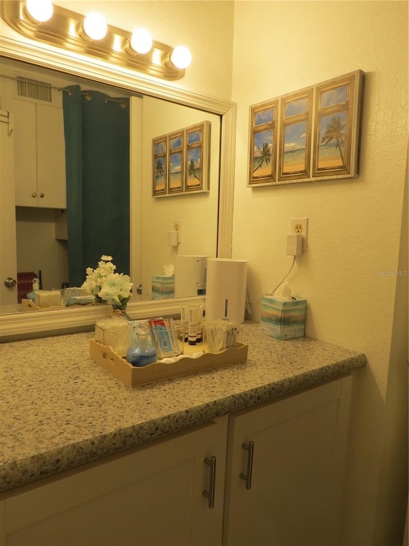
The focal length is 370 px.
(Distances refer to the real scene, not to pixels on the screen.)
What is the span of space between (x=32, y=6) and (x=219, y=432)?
1.21m

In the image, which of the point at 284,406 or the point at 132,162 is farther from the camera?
the point at 132,162

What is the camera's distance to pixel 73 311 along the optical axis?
120cm

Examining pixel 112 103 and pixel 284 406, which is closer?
pixel 284 406

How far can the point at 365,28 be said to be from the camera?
3.43 feet

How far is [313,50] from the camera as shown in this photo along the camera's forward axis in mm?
1187

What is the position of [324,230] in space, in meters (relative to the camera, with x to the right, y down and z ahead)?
(0.38, -0.13, 1.18)

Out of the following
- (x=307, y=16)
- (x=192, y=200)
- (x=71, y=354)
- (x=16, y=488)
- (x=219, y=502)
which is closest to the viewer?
(x=16, y=488)

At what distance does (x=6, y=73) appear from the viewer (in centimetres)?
104

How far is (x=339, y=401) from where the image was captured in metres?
1.07

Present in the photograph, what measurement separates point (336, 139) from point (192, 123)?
1.87 ft

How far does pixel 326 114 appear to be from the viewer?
1.13 m

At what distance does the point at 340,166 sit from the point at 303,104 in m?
0.26

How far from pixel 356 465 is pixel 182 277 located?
850mm

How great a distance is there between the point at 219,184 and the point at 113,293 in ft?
2.09

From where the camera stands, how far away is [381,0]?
101cm

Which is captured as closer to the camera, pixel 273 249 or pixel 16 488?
pixel 16 488

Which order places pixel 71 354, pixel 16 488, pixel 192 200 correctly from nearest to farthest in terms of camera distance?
pixel 16 488 < pixel 71 354 < pixel 192 200

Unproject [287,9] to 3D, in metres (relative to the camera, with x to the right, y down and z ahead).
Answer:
(0.28, -0.89, 1.26)

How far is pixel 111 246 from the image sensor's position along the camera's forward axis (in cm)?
128

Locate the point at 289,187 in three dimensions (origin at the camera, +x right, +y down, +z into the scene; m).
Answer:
(0.29, -0.29, 1.28)

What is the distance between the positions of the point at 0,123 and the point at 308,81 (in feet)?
3.11

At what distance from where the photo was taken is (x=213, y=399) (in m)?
0.79
